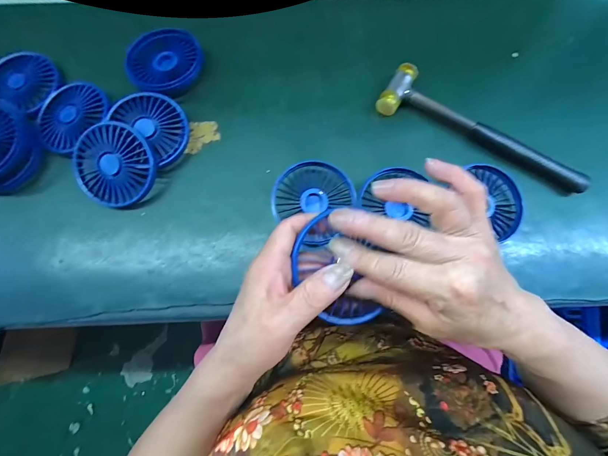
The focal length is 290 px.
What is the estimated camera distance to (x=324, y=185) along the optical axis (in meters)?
0.32

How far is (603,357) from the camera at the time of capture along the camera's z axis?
0.744ft

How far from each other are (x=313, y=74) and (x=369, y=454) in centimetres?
38.1

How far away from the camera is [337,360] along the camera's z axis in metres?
0.30

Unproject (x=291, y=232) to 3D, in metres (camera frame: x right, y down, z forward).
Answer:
(-0.009, 0.004, 0.218)

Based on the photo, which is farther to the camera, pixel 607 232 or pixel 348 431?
pixel 607 232

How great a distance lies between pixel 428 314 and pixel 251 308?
4.57 inches

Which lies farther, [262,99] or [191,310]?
[262,99]

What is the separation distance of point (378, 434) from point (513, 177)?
0.29 m

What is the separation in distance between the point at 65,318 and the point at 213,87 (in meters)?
0.30

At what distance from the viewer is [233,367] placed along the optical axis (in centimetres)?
19.6

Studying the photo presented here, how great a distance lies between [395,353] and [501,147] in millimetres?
251

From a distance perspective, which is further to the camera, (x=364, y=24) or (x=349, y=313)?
(x=364, y=24)

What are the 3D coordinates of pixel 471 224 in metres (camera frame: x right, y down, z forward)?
(0.107, -0.002, 0.187)

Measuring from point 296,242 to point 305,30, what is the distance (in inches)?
11.97

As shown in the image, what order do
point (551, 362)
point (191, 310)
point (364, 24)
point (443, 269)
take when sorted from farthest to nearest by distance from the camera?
1. point (364, 24)
2. point (191, 310)
3. point (551, 362)
4. point (443, 269)

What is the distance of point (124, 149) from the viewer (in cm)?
31.6

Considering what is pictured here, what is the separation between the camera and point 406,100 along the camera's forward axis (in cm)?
34.2

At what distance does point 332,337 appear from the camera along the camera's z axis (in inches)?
13.42

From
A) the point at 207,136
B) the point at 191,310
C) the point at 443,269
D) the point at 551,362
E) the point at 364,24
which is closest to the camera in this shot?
the point at 443,269

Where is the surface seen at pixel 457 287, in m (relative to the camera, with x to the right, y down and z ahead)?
(0.090, 0.035, 0.171)

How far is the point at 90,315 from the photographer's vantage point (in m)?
0.31

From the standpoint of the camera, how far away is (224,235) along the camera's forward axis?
32.2 centimetres
